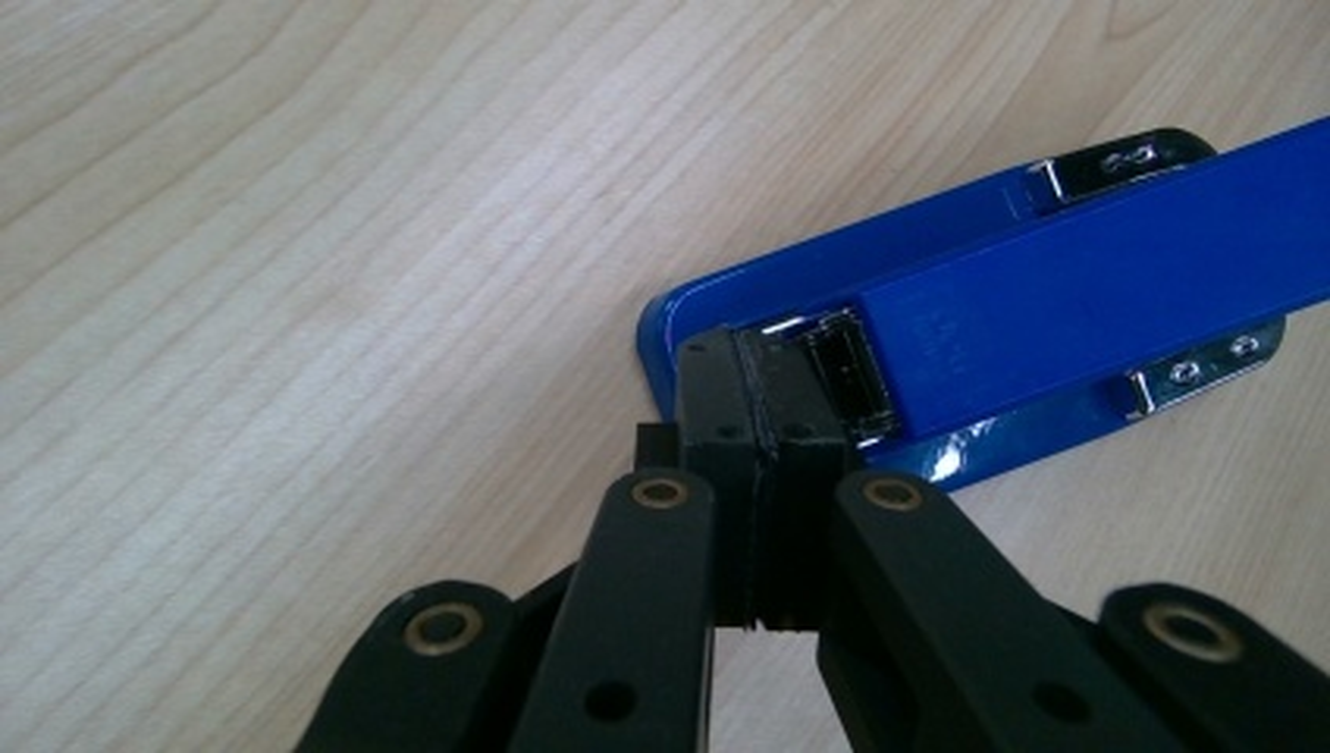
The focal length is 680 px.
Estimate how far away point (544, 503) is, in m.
0.11
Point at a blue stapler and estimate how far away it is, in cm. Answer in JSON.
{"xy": [1033, 305], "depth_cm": 9.7}
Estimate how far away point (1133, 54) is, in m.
0.17
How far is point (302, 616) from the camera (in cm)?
10.3
